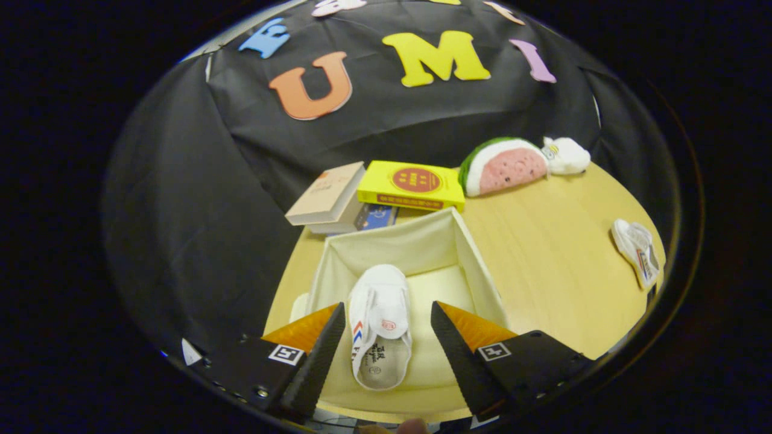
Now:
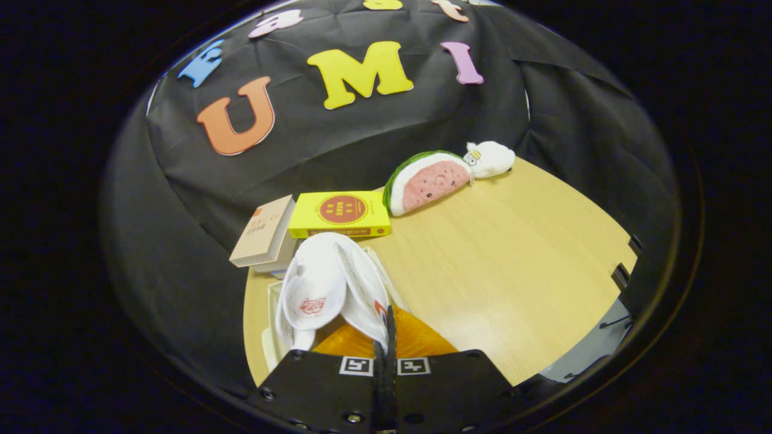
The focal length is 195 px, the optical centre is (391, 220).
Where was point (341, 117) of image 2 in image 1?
[418, 96]
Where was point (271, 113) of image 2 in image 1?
[348, 84]
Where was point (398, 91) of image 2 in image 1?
[475, 78]
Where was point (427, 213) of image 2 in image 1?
[502, 198]
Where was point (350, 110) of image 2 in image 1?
[428, 90]
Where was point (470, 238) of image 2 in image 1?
[541, 228]
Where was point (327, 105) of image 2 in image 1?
[405, 82]
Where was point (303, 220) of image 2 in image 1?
[374, 185]
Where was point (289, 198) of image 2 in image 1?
[360, 164]
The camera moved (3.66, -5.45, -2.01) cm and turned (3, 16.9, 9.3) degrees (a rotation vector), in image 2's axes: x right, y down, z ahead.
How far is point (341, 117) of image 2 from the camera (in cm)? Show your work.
Match in image 1: (418, 96)
Lens distortion: too large to triangulate
Depth by eye ~ 57.0 cm
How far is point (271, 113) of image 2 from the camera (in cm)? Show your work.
Match in image 1: (348, 84)
Lens distortion: too large to triangulate
Depth by eye ~ 46.2 cm
